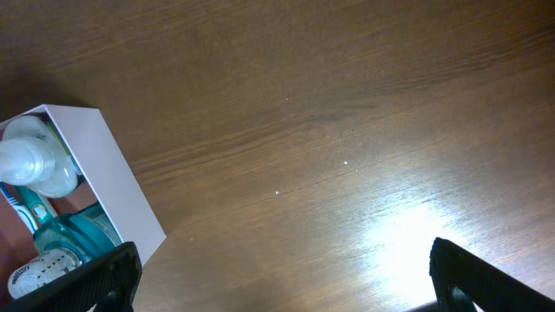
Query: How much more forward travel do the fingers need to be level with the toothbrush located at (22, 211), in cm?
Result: 21.0
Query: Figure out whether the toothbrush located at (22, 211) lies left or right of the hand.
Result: left
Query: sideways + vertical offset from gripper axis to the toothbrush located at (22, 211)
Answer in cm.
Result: 31.4 left and 13.5 down
